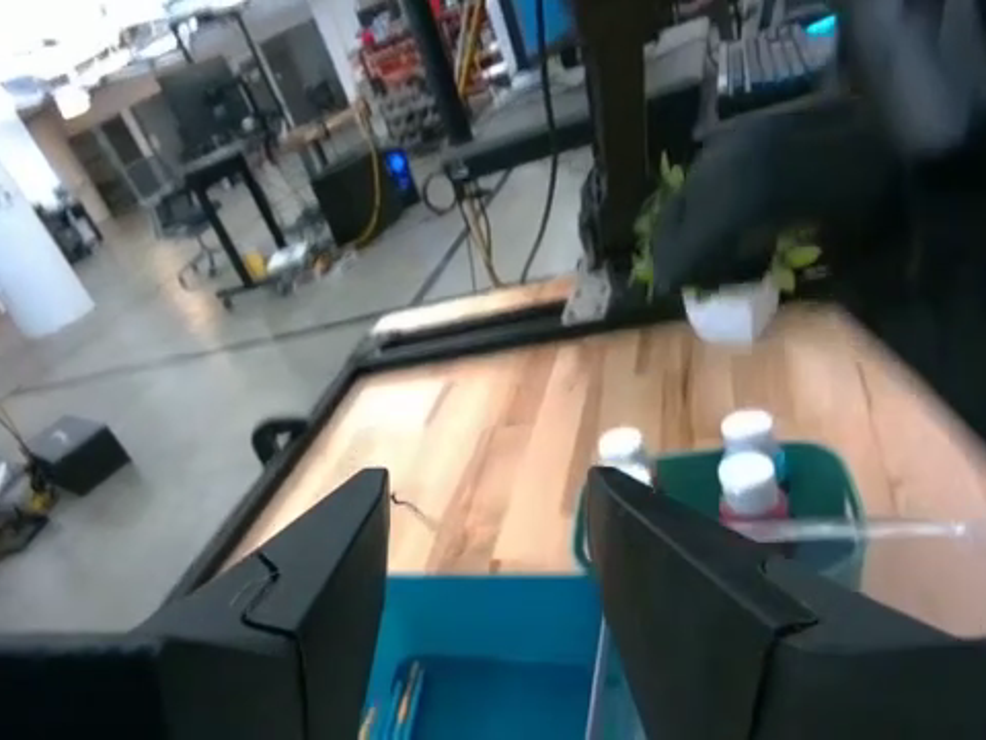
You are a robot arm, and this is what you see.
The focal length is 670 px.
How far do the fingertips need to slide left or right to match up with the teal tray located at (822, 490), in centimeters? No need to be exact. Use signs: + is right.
+21

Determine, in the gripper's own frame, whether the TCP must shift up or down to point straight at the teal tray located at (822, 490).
down

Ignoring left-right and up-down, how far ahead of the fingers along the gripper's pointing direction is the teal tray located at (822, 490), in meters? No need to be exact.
0.23

